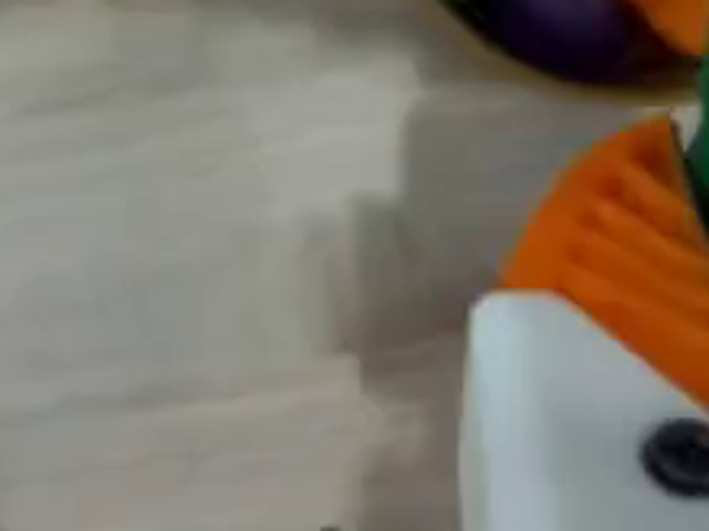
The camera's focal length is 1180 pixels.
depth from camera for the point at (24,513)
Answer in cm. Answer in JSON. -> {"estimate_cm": 39}
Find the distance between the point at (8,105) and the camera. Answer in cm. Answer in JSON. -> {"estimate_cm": 39}
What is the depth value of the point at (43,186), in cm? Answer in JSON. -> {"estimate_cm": 39}
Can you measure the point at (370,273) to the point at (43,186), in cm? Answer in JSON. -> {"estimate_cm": 11}
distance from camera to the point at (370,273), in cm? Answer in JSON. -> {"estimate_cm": 40}
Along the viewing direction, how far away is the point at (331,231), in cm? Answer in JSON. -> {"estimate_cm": 40}
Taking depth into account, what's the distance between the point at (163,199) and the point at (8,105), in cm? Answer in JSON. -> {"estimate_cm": 6}
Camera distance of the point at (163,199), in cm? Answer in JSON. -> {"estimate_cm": 40}
